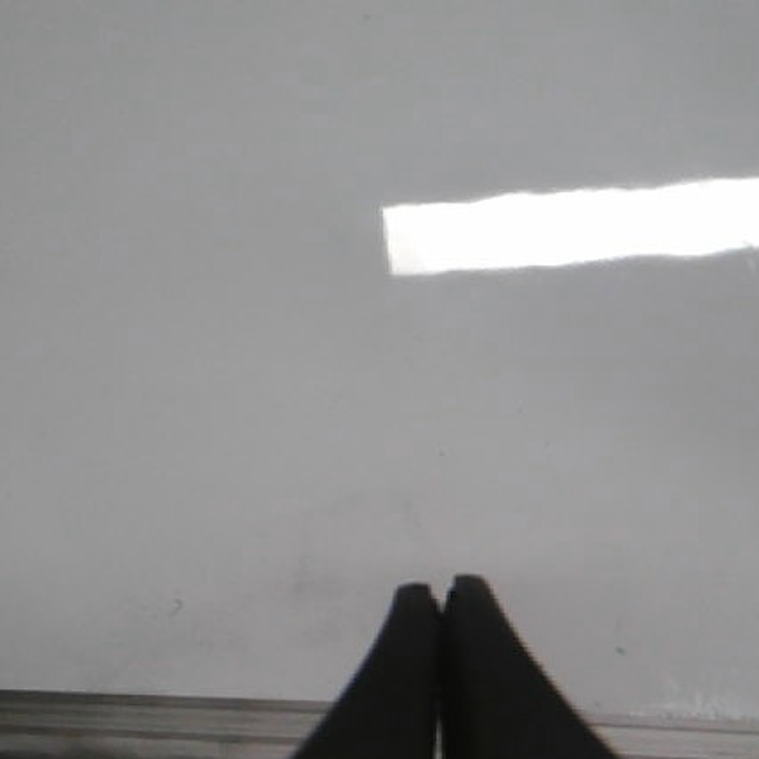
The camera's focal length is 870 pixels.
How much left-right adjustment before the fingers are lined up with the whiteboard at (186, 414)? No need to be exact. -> About 3 inches to the left.
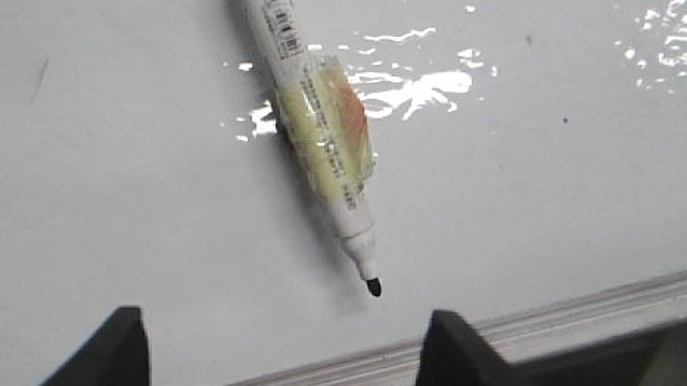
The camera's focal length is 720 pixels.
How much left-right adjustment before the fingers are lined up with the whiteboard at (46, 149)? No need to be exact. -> About 3 inches to the left.
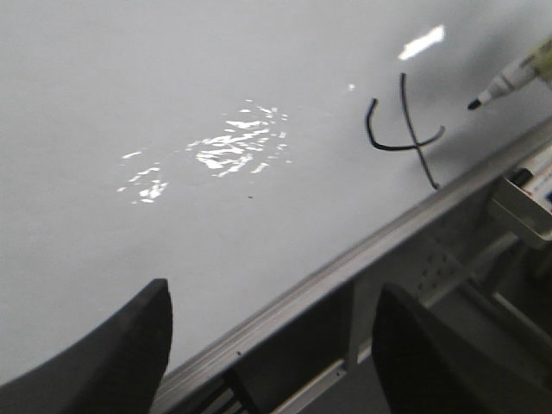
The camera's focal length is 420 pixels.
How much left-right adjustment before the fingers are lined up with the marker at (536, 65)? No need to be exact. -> About 6 inches to the right.
